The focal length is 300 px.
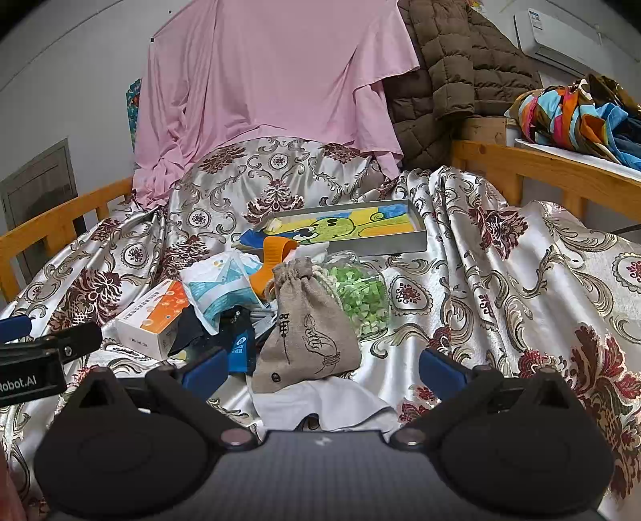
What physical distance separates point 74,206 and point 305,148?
700 millimetres

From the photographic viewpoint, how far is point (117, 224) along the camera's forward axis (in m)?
0.613

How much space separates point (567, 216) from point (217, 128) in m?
1.219

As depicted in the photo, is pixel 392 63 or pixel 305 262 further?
pixel 392 63

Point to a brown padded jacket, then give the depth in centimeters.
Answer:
(453, 68), 58.5 centimeters

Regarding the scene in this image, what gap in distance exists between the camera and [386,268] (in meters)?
0.449

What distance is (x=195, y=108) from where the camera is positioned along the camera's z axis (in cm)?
100.3

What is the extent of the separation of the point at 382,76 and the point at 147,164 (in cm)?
99.8

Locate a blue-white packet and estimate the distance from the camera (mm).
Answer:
(220,287), 308 mm

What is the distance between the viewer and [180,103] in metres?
1.020

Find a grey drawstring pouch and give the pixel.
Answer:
(307,325)

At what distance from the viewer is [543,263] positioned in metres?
0.265

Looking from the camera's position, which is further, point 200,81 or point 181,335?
point 200,81

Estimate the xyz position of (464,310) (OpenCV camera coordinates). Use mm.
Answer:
(169, 37, 330)

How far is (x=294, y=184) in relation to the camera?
0.750 m

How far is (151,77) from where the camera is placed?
3.035ft

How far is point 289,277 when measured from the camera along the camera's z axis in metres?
0.279

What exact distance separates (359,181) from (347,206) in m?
0.105

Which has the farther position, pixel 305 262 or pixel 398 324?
pixel 398 324

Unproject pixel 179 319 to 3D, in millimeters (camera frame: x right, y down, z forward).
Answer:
(-174, 48, 328)

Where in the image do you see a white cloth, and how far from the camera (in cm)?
(325,403), 24.2 cm
